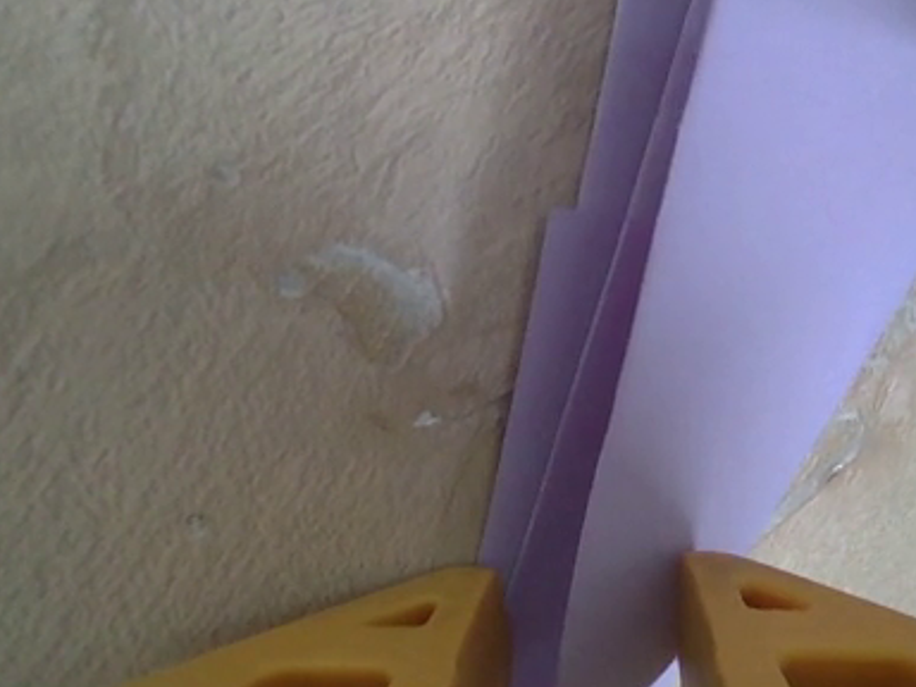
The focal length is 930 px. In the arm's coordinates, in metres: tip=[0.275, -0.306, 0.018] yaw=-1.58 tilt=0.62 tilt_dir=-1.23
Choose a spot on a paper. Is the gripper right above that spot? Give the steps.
Paper: at (800, 120)
Going straight down, the gripper lands at: (577, 595)
Offset right in the image ≈ 0.024 m
Offset up in the image ≈ 0.046 m
Image right, in the arm's axes = (cos(yaw), sin(yaw)) = (cos(-1.58), sin(-1.58)) = (-0.009, -1.000)
Image up, in the arm's axes = (-sin(yaw), cos(yaw)) = (1.000, -0.009)
Move = offset right × image right + offset up × image up = 0.024 × (-0.009, -1.000) + 0.046 × (1.000, -0.009) = (0.046, -0.024) m
Target = tip + move = (0.275, -0.306) + (0.046, -0.024) = (0.321, -0.330) m
Distance to move = √(0.046² + (-0.024)²) = 0.052 m
Lined up (within 0.02 m)? 0.052 ≥ 0.02, so no
